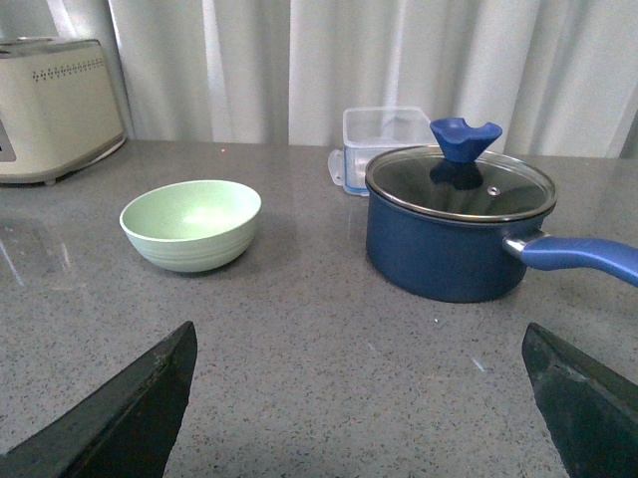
1. Distance from camera to the spot at pixel 246,401: does it exceed 20 in?
No
2. Does the spot at pixel 553,395 sit beyond the 6.5 in mark from the camera?
No
3. camera to the spot at pixel 134,299 distance pls
[inches] Roughly is fine. Digits only.
14
4. Hey, which is nearer the camera, the spot at pixel 40,202 or the spot at pixel 154,289?
spot at pixel 154,289
